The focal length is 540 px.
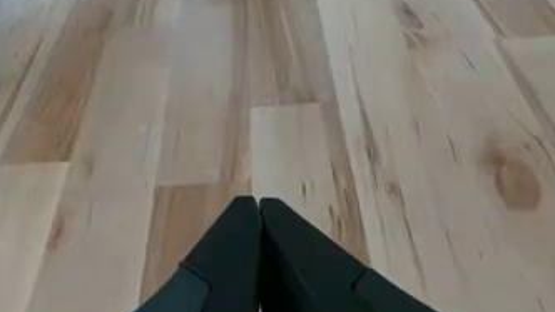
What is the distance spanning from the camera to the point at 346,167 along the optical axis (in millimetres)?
247

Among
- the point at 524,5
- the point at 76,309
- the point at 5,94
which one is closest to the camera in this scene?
the point at 76,309

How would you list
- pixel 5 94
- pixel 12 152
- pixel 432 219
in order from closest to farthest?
pixel 432 219, pixel 12 152, pixel 5 94

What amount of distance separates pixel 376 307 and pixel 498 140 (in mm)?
210

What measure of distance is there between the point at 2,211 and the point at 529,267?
218 mm

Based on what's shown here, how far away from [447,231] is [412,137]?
53mm

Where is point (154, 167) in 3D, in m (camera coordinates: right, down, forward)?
(-0.058, 0.005, 0.250)

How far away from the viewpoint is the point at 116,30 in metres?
0.335

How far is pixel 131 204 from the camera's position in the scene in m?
0.235

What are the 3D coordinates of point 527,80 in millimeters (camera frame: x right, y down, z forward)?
(123, -38, 284)

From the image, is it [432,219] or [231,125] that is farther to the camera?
[231,125]

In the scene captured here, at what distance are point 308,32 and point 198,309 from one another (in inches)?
10.91

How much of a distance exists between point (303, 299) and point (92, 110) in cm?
23.4

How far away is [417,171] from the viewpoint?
0.801ft

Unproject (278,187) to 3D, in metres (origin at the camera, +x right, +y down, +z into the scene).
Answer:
(0.000, 0.014, 0.240)

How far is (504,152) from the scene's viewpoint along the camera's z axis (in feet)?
0.822

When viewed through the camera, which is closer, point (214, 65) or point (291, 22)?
point (214, 65)

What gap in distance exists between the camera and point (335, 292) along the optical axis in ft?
0.229

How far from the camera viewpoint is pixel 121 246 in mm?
220

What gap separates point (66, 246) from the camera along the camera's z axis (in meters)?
0.221

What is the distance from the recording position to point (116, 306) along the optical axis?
0.202 m

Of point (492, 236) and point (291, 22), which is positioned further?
point (291, 22)

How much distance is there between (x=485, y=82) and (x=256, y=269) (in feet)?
0.788
